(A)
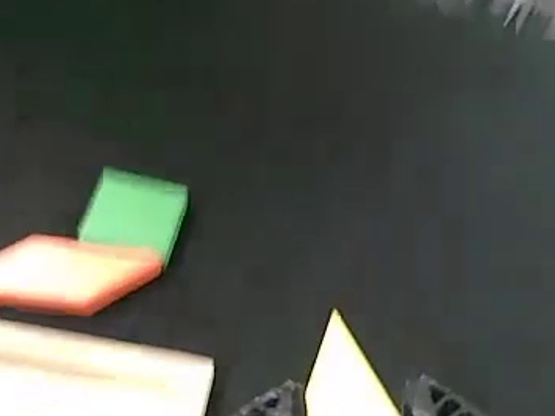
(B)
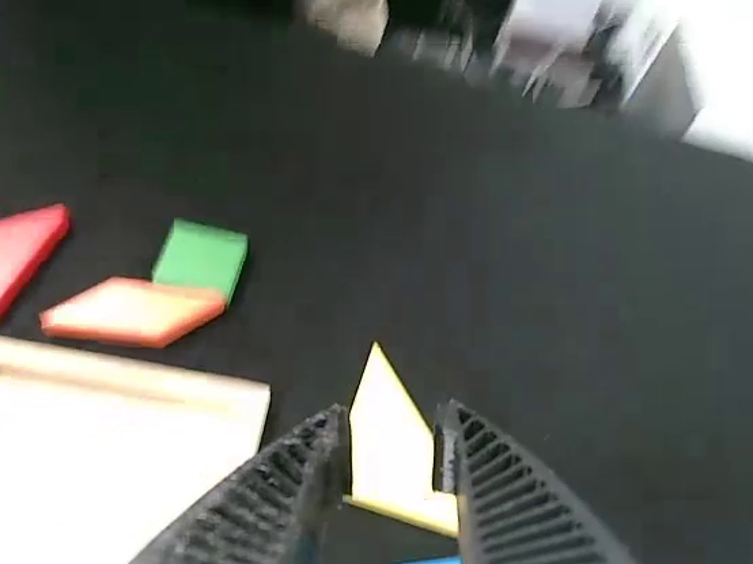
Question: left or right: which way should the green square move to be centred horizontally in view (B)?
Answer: right

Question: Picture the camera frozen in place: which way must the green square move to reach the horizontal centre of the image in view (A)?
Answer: right

